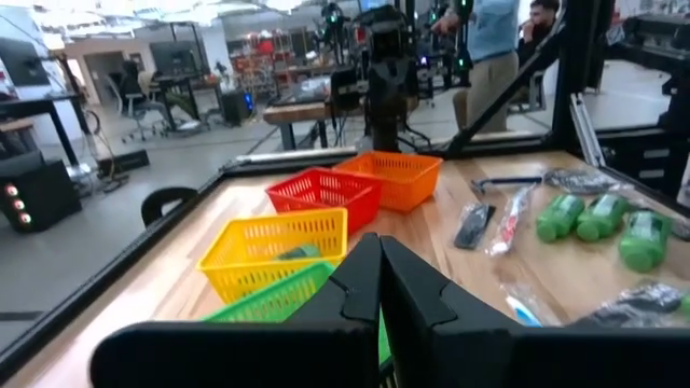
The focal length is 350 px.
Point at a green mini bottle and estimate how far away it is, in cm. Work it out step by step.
Location: (556, 219)
Opposite edges: (547, 207), (572, 228)
Span in the image = √((572 - 547)² + (228 - 207)²) = 33 px
Real span ≈ 4.1 cm
Distance = focal length · real span / span in the image = 350 · 4.1 / 33 = 43.5 cm
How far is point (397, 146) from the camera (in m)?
0.76
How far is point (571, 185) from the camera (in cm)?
59.5
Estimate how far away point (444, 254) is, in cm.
46.7
